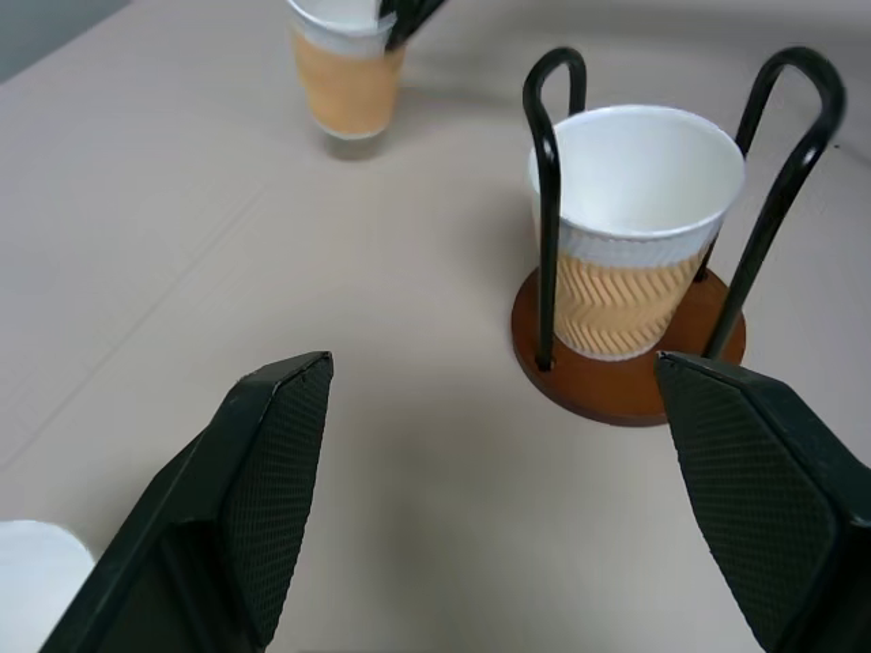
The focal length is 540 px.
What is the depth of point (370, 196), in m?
0.35
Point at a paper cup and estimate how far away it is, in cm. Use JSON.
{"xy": [651, 173], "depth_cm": 22.2}
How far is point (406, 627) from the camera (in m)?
0.20
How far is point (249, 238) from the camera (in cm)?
35.3
